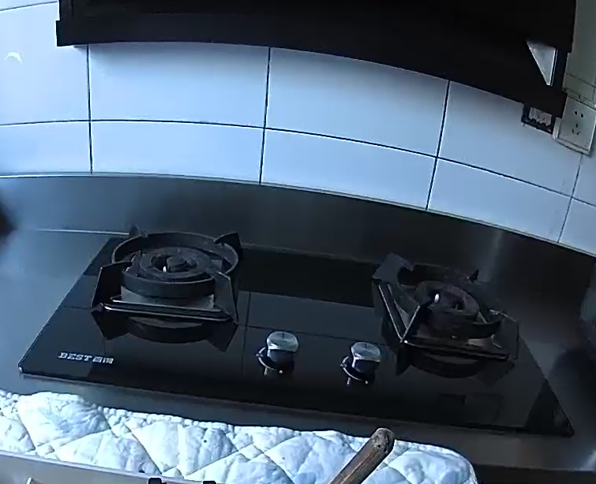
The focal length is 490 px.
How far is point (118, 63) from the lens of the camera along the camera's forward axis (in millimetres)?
822

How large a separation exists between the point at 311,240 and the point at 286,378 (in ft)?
1.32

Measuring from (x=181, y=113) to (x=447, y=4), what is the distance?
0.52m

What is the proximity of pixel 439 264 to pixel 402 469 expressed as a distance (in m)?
0.58

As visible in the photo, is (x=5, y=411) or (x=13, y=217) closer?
(x=5, y=411)

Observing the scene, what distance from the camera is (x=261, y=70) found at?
84.5cm

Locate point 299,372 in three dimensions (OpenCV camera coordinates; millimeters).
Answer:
(4, 160, 589)

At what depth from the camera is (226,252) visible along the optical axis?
750mm

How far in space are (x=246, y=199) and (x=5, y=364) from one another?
0.53 m

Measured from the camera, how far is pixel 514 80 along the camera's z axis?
788mm

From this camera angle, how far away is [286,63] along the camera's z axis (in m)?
0.84

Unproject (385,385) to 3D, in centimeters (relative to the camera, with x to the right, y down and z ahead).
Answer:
(11.5, 17.5, 59.3)

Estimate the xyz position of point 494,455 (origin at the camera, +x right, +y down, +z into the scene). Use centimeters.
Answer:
(24.8, 23.0, 51.1)

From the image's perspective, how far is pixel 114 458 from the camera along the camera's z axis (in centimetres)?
38.1

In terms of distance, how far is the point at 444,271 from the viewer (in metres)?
0.84

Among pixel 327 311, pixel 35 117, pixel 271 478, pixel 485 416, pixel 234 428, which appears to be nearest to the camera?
pixel 271 478

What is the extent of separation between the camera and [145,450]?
1.304ft

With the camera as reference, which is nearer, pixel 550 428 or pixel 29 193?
pixel 550 428

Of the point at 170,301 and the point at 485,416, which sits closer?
the point at 485,416

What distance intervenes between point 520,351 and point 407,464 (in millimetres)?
399

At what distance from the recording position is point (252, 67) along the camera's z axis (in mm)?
842

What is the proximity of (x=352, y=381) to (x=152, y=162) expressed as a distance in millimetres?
564

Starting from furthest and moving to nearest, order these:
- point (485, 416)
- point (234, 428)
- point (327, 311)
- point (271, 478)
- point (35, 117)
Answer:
point (35, 117) → point (327, 311) → point (485, 416) → point (234, 428) → point (271, 478)
